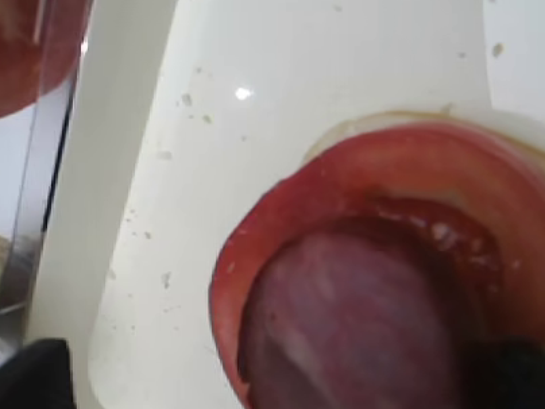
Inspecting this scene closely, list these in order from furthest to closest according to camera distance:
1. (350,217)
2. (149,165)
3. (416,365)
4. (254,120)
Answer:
1. (149,165)
2. (254,120)
3. (350,217)
4. (416,365)

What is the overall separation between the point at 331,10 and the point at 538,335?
3.69 inches

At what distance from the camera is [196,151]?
205mm

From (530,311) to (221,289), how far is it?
2.92 inches

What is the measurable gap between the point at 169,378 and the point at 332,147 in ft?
0.400

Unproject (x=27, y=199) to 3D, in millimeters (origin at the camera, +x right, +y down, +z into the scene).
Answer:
(-79, -2, 215)

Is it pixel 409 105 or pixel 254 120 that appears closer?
pixel 409 105

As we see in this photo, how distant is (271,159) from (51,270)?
3.53 inches

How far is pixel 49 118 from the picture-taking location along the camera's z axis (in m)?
0.202

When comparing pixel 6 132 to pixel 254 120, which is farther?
pixel 6 132

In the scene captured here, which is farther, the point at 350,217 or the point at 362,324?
the point at 350,217

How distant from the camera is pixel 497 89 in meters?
0.150

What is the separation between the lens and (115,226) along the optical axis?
0.230 metres

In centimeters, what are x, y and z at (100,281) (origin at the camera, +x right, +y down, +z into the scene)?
(-6.2, 2.8, 23.9)

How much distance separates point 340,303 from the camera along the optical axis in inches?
4.95

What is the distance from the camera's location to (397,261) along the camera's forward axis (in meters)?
0.124

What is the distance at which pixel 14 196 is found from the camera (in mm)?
268

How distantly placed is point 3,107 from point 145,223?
57mm

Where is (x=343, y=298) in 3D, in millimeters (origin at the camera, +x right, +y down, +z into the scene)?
(14, 18, 125)

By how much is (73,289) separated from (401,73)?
0.458 ft

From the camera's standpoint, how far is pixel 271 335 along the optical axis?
0.134 metres

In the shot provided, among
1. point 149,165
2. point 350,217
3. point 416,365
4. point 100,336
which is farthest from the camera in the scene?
point 100,336

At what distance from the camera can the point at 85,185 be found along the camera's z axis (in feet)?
0.704
